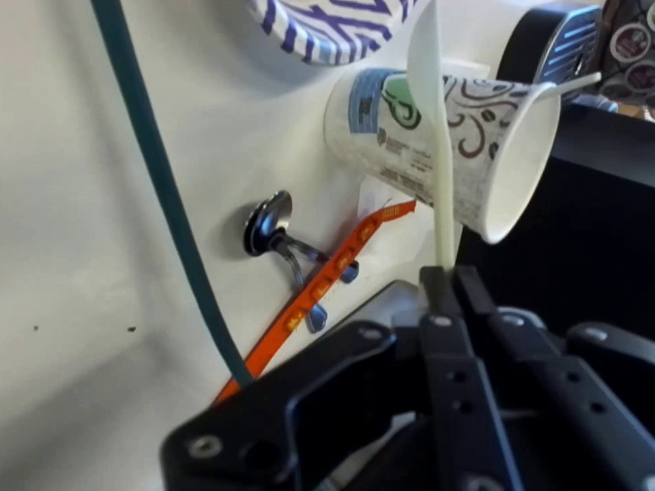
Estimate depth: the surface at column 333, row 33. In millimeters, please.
About 232mm.
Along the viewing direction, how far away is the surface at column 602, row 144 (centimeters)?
About 51cm.
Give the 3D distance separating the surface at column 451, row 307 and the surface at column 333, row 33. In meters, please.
About 0.15m.
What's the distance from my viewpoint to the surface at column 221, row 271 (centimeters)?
About 27cm.
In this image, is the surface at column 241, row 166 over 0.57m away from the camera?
No.
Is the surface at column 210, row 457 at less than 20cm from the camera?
Yes.
